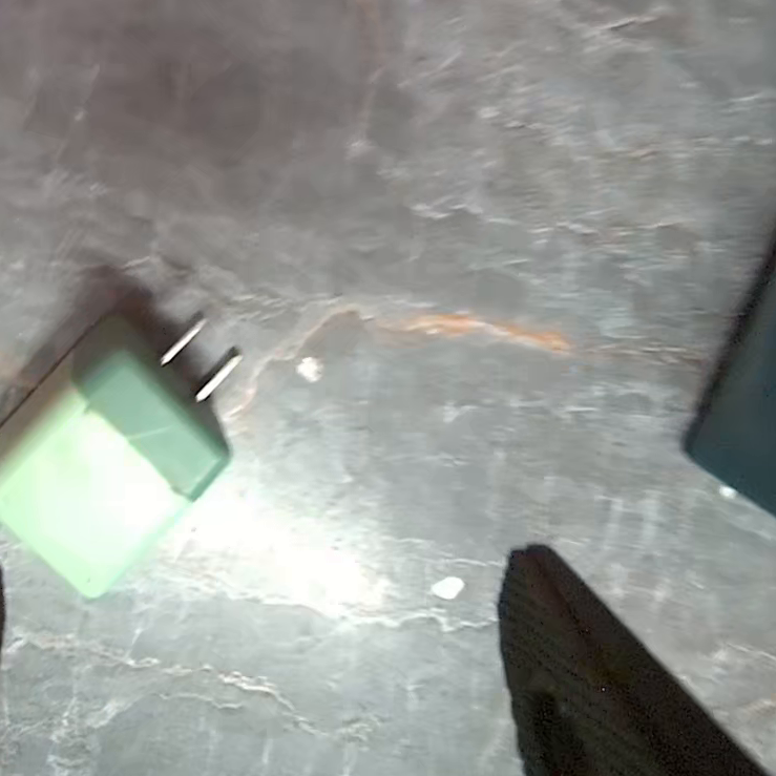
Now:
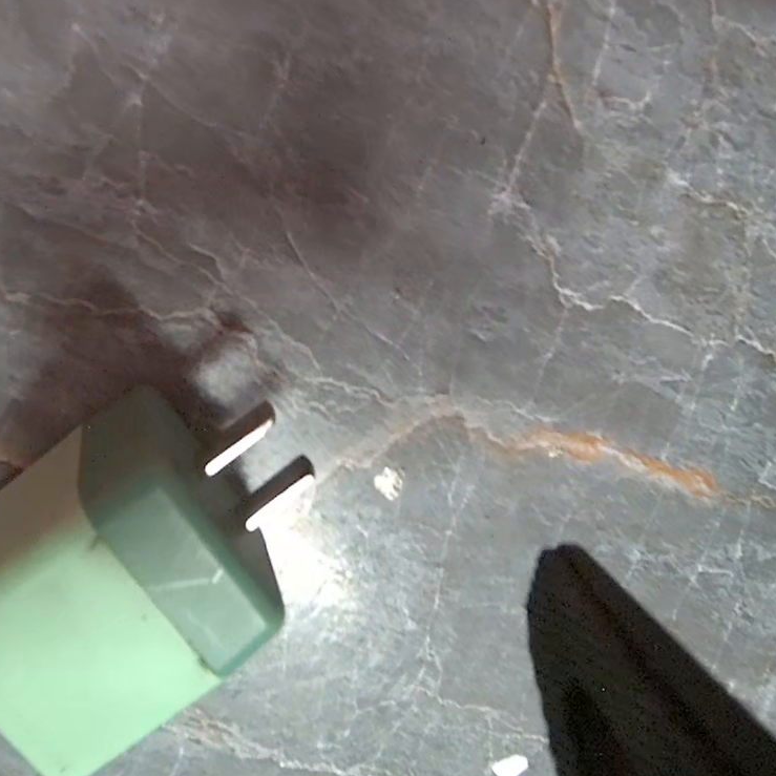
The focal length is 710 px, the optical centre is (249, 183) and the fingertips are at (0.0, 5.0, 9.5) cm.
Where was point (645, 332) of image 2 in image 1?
[487, 229]
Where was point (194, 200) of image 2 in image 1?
[132, 179]
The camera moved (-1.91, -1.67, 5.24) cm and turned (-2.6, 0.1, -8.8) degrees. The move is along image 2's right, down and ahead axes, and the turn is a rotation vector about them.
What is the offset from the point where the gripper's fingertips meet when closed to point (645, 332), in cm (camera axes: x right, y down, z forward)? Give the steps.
Same point in image 1: (487, 229)
Lens distortion: small
With the camera's turn undone = (487, 229) rotated by (2.6, -0.1, 8.8) degrees = (478, 232)
Disparity in x = 478 − 645 = -167 px
Pixels from centre = 478 − 249 = 229 px
Depth = (focal length × move right − pixels from centre × move ahead) / disparity = (710 × (-1.91) − 229 × 5.24) / (-167) = (-1356.1 − 1199.96) / (-167) = -2556.06 / (-167) = 15.3 cm
Right of the camera ≈ 8.5 cm
Down from the camera ≈ 3.0 cm
Offset = (right, down, depth) − fingertips = (8.5, 3.0, 15.3) − (0.0, 5.0, 9.5) = (8.5, -2.0, 5.8) cm
Is that point where the fingertips would close? no
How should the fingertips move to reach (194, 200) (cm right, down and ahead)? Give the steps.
Same point in image 1: (132, 179)
Lens distortion: small
With the camera's turn undone = (132, 179) rotated by (2.6, -0.1, 8.8) degrees = (135, 129)
Disparity in y = 129 − 200 = -71 px
Pixels from centre = 129 − 183 = -54 px
Depth = (focal length × move down − pixels from centre × move ahead) / disparity = (710 × (-1.67) − (-54) × 5.24) / (-71) = (-1185.7 − (-282.96)) / (-71) = -902.74 / (-71) = 12.7 cm
Right of the camera = (x − centre x) × depth / focal length = (194 − 249) × 12.7 / 710 = -1.0 cm
Down from the camera = (y − centre y) × depth / focal length = (200 − 183) × 12.7 / 710 = 0.3 cm
Offset = (right, down, depth) − fingertips = (-1.0, 0.3, 12.7) − (0.0, 5.0, 9.5) = (-1.0, -4.7, 3.2) cm
Is that point where the fingertips would close? no
